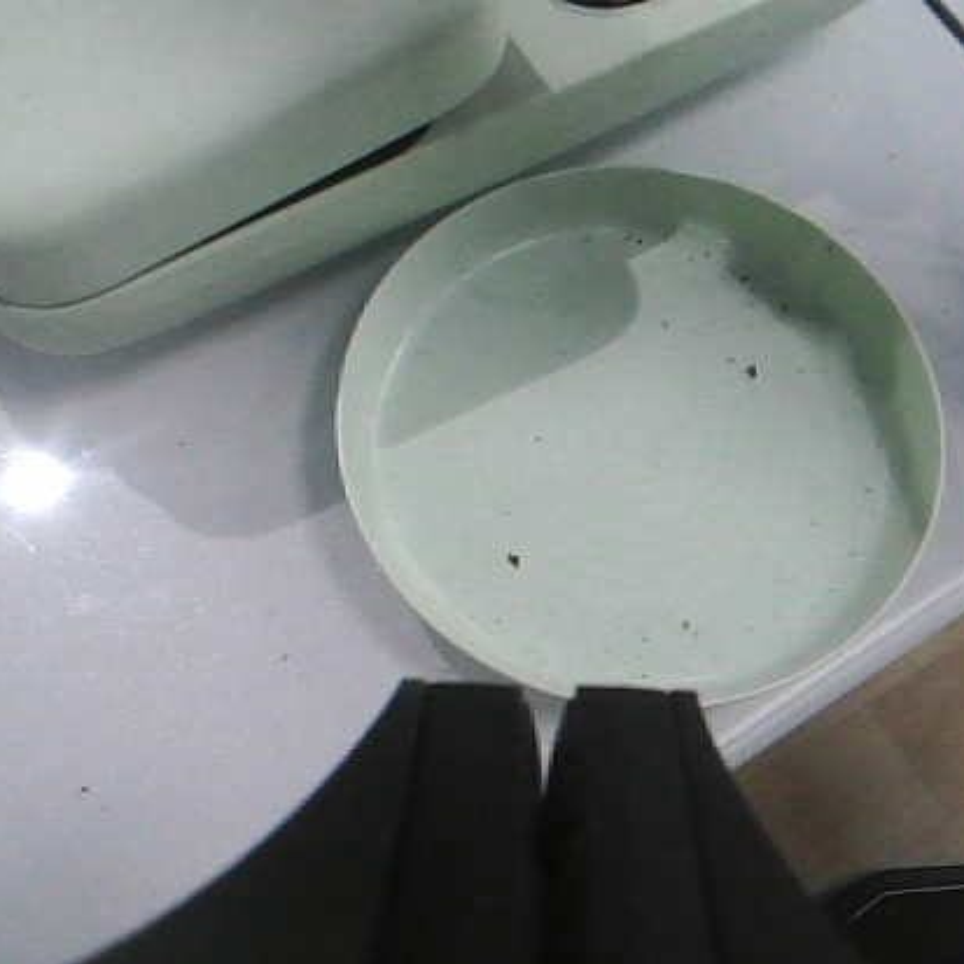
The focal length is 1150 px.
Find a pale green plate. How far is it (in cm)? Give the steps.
Location: (638, 418)
Edge pixels: (338, 418), (942, 448)
Span in pixels = √((942 - 338)² + (448 - 418)²) = 605 px
Actual span ≈ 18.7 cm
Depth = focal length × actual span / span in pixels = 1150 × 18.7 / 605 = 35.5 cm
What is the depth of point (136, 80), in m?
0.292
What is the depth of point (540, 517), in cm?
35.8
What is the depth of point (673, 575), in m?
0.353
